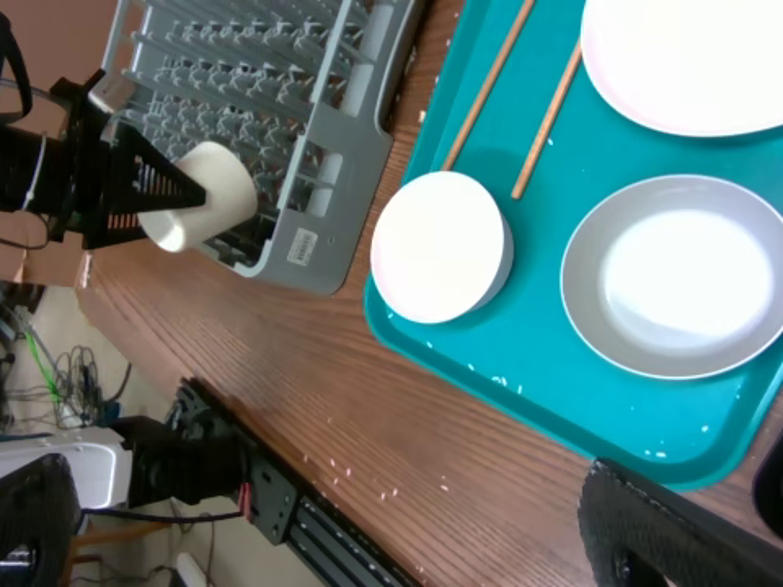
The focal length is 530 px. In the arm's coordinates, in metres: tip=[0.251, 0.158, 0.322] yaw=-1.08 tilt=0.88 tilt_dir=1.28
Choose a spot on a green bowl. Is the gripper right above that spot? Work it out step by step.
Green bowl: pixel (681, 278)
Going straight down, the gripper lands at: (659, 404)
Offset right in the picture ≈ 0.019 m
Offset up in the picture ≈ 0.080 m
Picture right, in the arm's axes = (cos(yaw), sin(yaw)) = (cos(-1.08), sin(-1.08)) = (0.471, -0.882)
Picture up, in the arm's axes = (-sin(yaw), cos(yaw)) = (0.882, 0.471)
Move = offset right × picture right + offset up × picture up = 0.019 × (0.471, -0.882) + 0.080 × (0.882, 0.471) = (0.080, 0.021) m
Target = tip + move = (0.251, 0.158) + (0.080, 0.021) = (0.331, 0.179) m
Length of the move = √(0.080² + 0.021²) = 0.083 m
Lined up (within 0.02 m)? 0.083 ≥ 0.02, so no
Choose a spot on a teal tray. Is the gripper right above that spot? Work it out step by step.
Teal tray: pixel (575, 424)
Going straight down, the gripper lands at: (659, 404)
Offset right in the picture ≈ -0.054 m
Offset up in the picture ≈ -0.016 m
Picture right, in the arm's axes = (cos(yaw), sin(yaw)) = (cos(-1.08), sin(-1.08)) = (0.471, -0.882)
Picture up, in the arm's axes = (-sin(yaw), cos(yaw)) = (0.882, 0.471)
Move = offset right × picture right + offset up × picture up = -0.054 × (0.471, -0.882) + (-0.016) × (0.882, 0.471) = (-0.040, 0.040) m
Target = tip + move = (0.251, 0.158) + (-0.040, 0.040) = (0.211, 0.198) m
Length of the move = √((-0.040)² + 0.040²) = 0.057 m
Lined up (within 0.02 m)? 0.057 ≥ 0.02, so no
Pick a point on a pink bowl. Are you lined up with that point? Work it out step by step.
Pink bowl: pixel (441, 245)
Going straight down, the gripper lands at: (659, 404)
Offset right in the picture ≈ -0.143 m
Offset up in the picture ≈ 0.124 m
Picture right, in the arm's axes = (cos(yaw), sin(yaw)) = (cos(-1.08), sin(-1.08)) = (0.471, -0.882)
Picture up, in the arm's axes = (-sin(yaw), cos(yaw)) = (0.882, 0.471)
Move = offset right × picture right + offset up × picture up = -0.143 × (0.471, -0.882) + 0.124 × (0.882, 0.471) = (0.042, 0.185) m
Target = tip + move = (0.251, 0.158) + (0.042, 0.185) = (0.293, 0.343) m
Length of the move = √(0.042² + 0.185²) = 0.190 m
Lined up (within 0.02 m)? 0.190 ≥ 0.02, so no
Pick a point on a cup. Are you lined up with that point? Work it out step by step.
Cup: pixel (214, 189)
Going straight down, the gripper lands at: (659, 404)
Offset right in the picture ≈ -0.291 m
Offset up in the picture ≈ 0.173 m
Picture right, in the arm's axes = (cos(yaw), sin(yaw)) = (cos(-1.08), sin(-1.08)) = (0.471, -0.882)
Picture up, in the arm's axes = (-sin(yaw), cos(yaw)) = (0.882, 0.471)
Move = offset right × picture right + offset up × picture up = -0.291 × (0.471, -0.882) + 0.173 × (0.882, 0.471) = (0.016, 0.338) m
Target = tip + move = (0.251, 0.158) + (0.016, 0.338) = (0.267, 0.496) m
Length of the move = √(0.016² + 0.338²) = 0.338 m
Lined up (within 0.02 m)? 0.338 ≥ 0.02, so no
